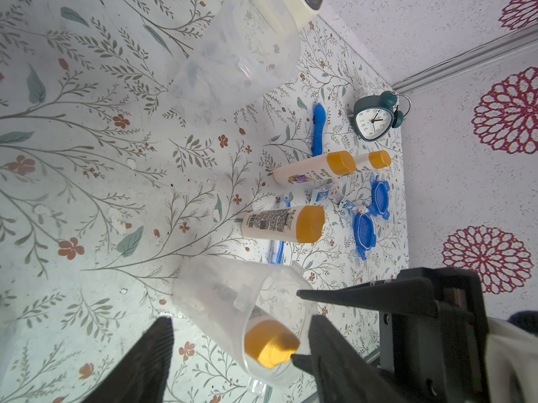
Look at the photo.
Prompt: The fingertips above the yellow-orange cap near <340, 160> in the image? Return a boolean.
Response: false

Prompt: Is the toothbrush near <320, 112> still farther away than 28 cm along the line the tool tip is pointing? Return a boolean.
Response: true

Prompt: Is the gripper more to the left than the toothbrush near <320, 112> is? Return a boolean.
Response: true

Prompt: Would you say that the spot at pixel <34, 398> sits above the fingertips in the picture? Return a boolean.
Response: false

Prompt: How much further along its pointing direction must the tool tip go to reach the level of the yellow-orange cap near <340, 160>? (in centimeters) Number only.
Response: 21.1

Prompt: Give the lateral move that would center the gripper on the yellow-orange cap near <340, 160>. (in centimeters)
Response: 11.7 to the right

